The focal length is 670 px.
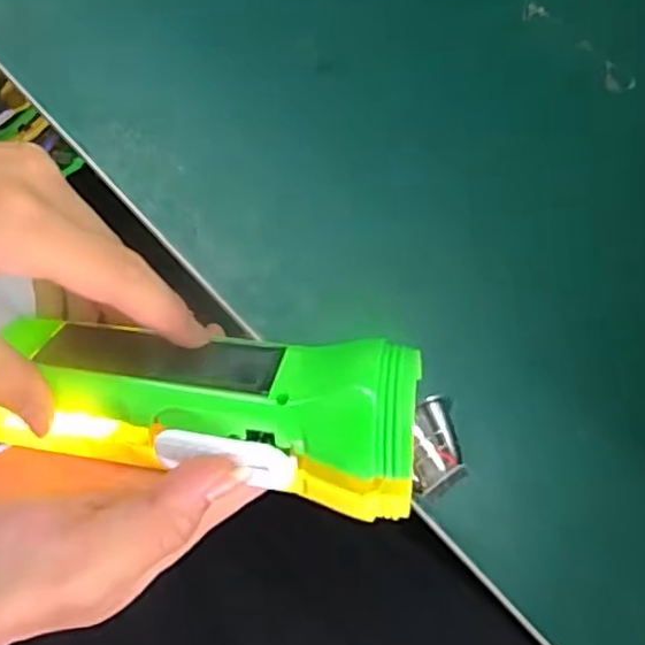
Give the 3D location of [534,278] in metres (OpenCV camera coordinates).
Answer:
(0.111, -0.030, 0.388)

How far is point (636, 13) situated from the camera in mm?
384

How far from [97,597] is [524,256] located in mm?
276

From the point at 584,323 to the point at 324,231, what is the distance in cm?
14.5

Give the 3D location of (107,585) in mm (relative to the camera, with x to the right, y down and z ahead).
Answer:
(-67, 76, 214)

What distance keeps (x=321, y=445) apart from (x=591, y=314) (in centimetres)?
22.6

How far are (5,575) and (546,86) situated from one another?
0.353m

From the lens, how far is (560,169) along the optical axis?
387 millimetres

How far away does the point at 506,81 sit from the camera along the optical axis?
1.245 ft

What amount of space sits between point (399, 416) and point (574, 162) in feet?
0.770

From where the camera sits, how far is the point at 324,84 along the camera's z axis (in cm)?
36.4

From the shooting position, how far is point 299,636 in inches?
15.10

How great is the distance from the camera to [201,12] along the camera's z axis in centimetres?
35.6

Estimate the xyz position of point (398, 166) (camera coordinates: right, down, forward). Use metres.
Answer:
(0.041, -0.092, 0.377)

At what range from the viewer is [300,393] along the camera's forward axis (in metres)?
0.225

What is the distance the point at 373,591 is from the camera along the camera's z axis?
0.384 meters

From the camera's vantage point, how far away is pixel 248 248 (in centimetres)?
37.7
